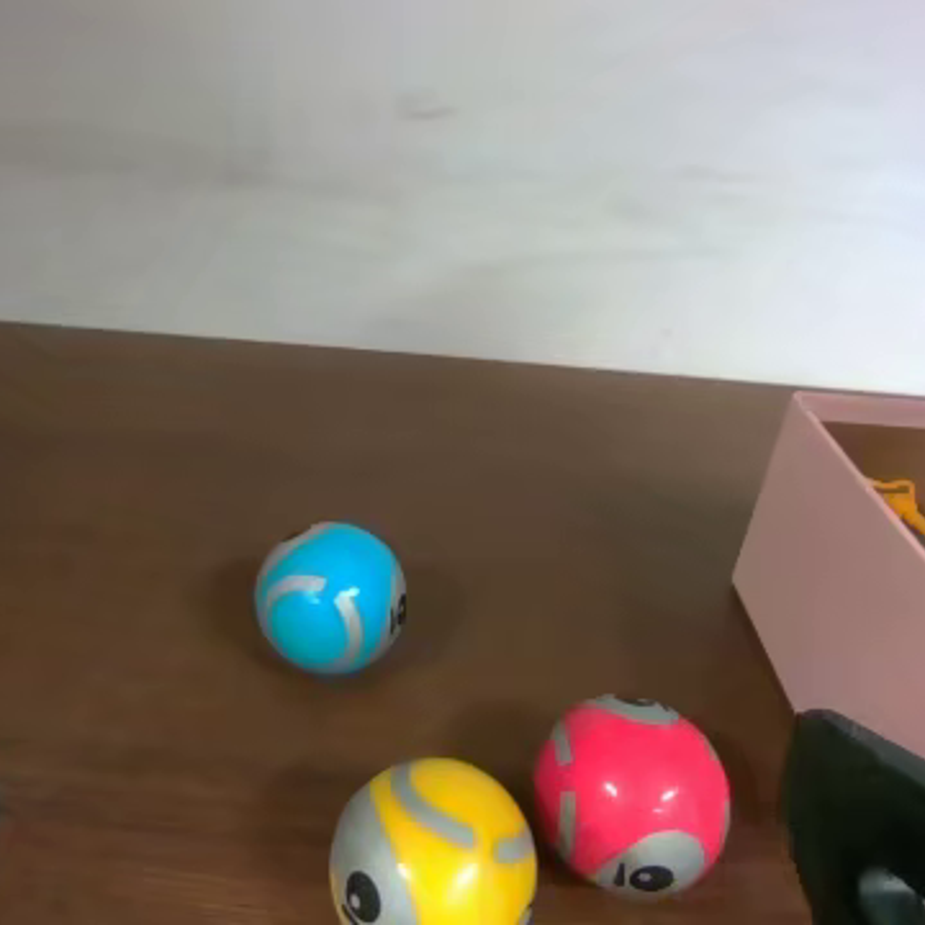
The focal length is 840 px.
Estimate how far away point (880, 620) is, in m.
0.284
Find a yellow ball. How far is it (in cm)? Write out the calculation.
Pixel: (432, 864)
Edge pixels: (335, 841), (530, 841)
Apparent span = 530 - 335 = 195 px
Physical span ≈ 5.5 cm
Distance from the camera = focal length · physical span / apparent span = 840 · 5.5 / 195 = 23.7 cm
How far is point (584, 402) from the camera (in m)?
0.582
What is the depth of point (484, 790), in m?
0.240
